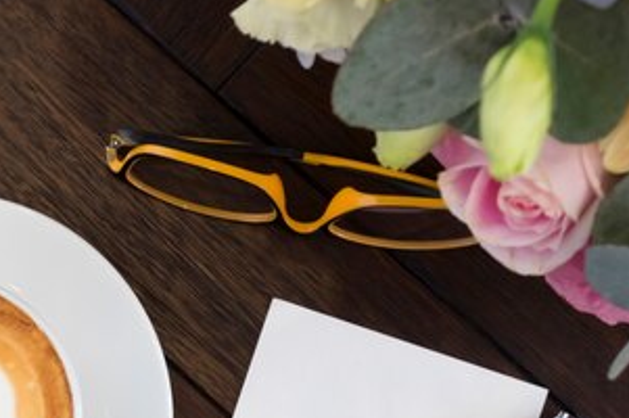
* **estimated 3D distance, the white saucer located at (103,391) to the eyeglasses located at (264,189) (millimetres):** 94
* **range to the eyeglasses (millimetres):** 683
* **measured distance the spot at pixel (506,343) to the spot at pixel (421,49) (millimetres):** 240
